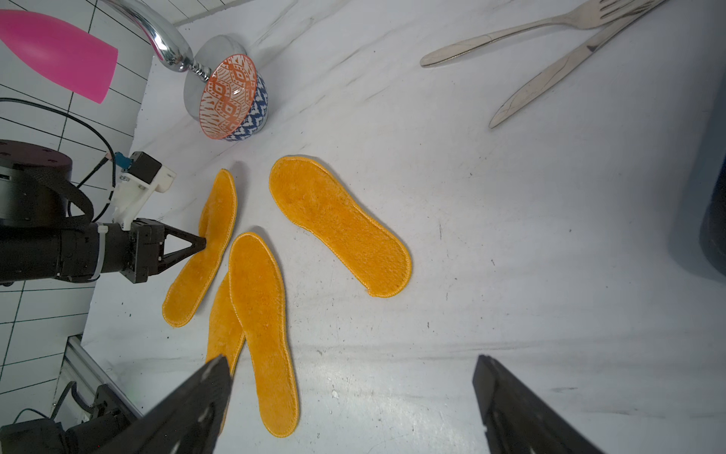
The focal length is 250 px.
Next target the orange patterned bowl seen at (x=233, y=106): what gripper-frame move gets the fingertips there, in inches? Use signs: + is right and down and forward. (-7.6, -2.7, +14.8)
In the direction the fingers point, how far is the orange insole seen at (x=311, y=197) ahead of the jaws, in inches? 9.6
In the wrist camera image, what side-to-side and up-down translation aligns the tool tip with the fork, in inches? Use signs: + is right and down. (+8.1, -5.6)
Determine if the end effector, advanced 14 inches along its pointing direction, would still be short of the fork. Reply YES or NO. NO.
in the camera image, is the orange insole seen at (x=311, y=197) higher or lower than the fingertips Higher.
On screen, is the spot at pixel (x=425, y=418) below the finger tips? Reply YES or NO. YES.
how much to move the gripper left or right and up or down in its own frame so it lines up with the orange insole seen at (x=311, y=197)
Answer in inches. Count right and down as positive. (-2.2, +1.0)
